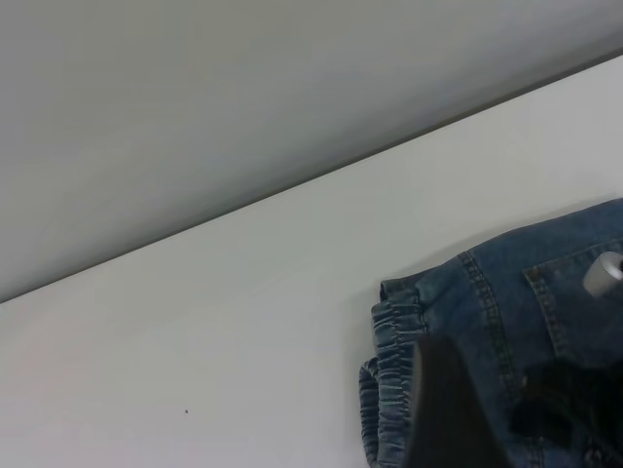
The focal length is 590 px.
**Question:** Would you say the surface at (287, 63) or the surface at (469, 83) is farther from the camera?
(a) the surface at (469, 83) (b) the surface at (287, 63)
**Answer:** (a)

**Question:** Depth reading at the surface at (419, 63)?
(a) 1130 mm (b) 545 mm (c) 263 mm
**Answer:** (b)

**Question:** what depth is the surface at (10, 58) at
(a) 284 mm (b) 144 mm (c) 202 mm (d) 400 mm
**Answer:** (d)

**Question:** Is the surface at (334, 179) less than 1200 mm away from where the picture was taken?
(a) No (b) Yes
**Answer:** (b)

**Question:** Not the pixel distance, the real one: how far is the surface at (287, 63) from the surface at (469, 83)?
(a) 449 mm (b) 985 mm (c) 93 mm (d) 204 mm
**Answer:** (d)

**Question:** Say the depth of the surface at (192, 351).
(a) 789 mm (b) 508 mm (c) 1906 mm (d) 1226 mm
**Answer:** (b)

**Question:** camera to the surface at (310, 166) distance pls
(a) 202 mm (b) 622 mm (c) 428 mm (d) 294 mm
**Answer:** (b)

